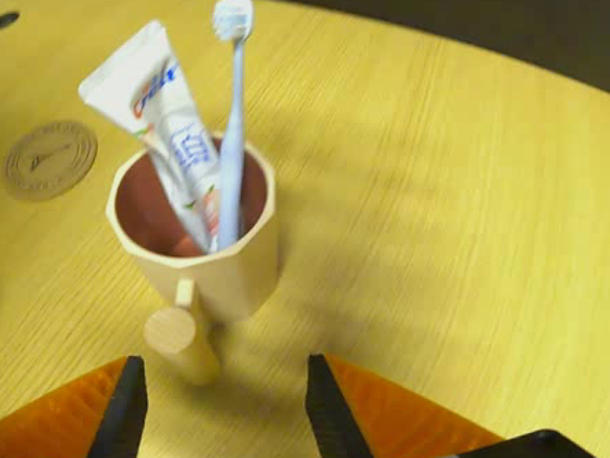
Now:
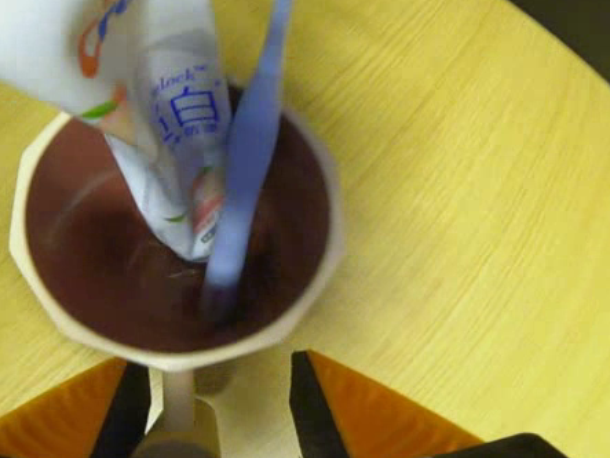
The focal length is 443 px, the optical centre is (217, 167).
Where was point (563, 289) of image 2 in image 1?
[270, 121]
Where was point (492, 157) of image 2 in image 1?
[203, 76]
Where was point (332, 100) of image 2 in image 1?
hidden
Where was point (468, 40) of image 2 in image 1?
[196, 32]
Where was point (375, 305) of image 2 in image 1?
[128, 150]
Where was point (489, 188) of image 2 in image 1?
[200, 88]
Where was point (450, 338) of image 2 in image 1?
hidden
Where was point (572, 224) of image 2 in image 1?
[272, 90]
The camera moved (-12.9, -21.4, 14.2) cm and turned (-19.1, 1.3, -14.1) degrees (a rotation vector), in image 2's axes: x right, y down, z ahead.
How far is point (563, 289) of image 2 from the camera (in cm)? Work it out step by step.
Same point in image 1: (270, 121)
Lens distortion: too large to triangulate
Depth ≈ 17.5 cm
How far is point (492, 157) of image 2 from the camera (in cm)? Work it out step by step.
Same point in image 1: (203, 76)
Lens distortion: too large to triangulate
Depth ≈ 20.3 cm
